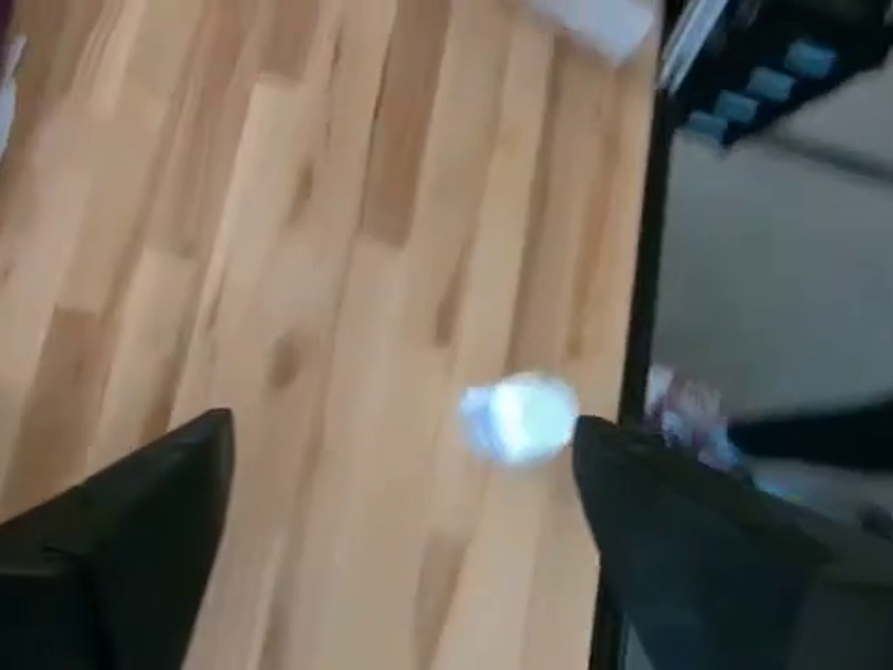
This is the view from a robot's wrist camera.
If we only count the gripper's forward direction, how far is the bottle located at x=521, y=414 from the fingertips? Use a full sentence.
To be level with the bottle located at x=521, y=414, the gripper must still advance 8.9 inches.
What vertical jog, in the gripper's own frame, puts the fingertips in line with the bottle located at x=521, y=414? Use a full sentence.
In the gripper's own frame, the vertical correction needed to align with the bottle located at x=521, y=414 is 4.3 inches down.
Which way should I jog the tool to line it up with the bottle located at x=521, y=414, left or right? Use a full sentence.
The bottle located at x=521, y=414 is positioned to the gripper's right.
